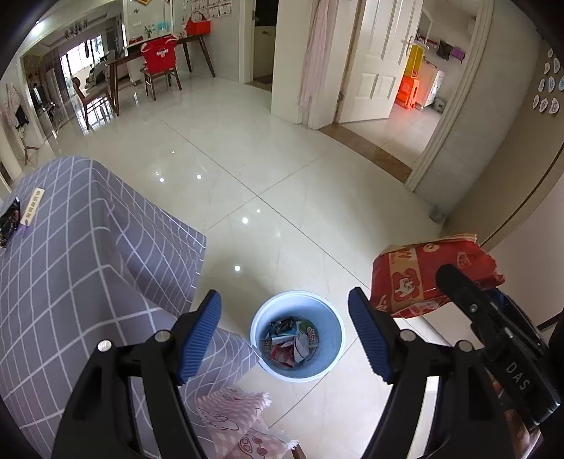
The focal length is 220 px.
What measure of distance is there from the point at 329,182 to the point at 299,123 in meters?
0.707

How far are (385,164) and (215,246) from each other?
125.1 centimetres

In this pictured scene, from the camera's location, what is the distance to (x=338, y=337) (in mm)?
504

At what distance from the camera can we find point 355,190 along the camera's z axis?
1.172 m

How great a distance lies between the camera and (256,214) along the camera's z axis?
3.343ft

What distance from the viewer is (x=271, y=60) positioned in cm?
210.3

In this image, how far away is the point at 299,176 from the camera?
3.909 feet

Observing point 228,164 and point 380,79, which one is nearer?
point 228,164

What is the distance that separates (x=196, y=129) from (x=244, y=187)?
2.679 feet

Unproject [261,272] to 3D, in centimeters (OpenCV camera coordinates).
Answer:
(-9.1, 14.6, 86.1)

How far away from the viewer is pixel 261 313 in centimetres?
52.9

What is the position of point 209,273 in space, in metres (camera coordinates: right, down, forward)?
(-0.302, 0.151, 0.836)

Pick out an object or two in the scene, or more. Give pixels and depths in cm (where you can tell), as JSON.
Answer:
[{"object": "dark foil wrapper", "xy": [9, 222]}, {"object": "pink patterned cloth", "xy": [240, 424]}, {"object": "narrow white strip packet", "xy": [32, 207]}, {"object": "glossy white tile floor", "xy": [282, 177], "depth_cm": 117.7}, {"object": "round pale-blue plastic waste bin", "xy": [322, 347], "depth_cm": 58.5}]

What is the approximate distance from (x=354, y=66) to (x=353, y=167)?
2.714 ft

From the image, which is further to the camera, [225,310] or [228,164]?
[228,164]

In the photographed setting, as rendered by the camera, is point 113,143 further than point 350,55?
Yes

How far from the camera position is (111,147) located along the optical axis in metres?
1.333

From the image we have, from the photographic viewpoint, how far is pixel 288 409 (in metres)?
0.575
